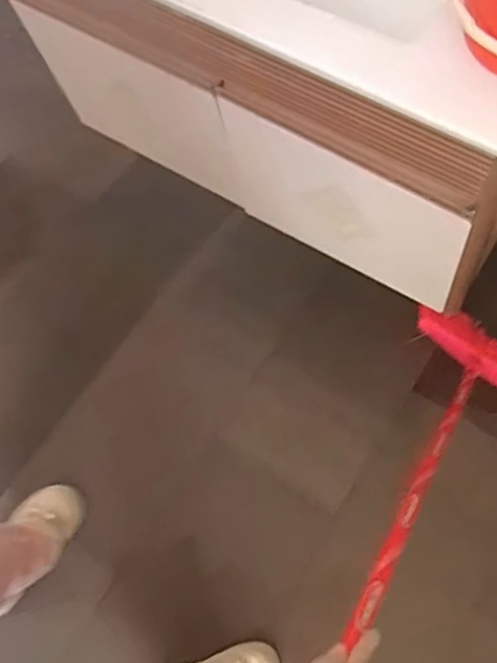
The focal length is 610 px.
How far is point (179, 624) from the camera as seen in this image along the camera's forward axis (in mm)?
1324

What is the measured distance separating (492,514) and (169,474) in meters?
0.709

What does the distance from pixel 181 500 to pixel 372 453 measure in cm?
43.8

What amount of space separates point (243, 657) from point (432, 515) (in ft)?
1.532

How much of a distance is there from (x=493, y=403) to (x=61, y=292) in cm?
153.5

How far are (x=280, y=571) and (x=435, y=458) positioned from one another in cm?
57.0

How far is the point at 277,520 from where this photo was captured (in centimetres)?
138.7

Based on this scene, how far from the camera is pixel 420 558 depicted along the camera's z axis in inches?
50.76

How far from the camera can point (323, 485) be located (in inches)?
54.64

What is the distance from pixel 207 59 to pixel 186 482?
98.6cm

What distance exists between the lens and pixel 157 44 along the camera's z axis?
76.8cm

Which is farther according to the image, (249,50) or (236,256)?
(236,256)

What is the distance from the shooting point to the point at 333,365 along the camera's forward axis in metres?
1.440

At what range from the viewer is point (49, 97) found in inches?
75.72

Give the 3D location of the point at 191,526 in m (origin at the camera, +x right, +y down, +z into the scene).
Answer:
(-0.114, 0.421, 1.417)

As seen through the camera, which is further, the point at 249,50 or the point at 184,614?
the point at 184,614

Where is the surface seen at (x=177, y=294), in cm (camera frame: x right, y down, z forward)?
(-17.3, -10.1, 163.0)

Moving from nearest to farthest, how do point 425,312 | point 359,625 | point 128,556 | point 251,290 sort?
1. point 359,625
2. point 425,312
3. point 128,556
4. point 251,290

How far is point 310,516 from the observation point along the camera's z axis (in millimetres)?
1371

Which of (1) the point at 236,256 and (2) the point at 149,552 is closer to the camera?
(2) the point at 149,552

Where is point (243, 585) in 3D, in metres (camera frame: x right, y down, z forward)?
(0.000, 0.525, 1.343)

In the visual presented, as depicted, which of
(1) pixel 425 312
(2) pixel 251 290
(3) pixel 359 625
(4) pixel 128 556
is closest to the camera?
(3) pixel 359 625

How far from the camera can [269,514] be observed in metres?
1.396
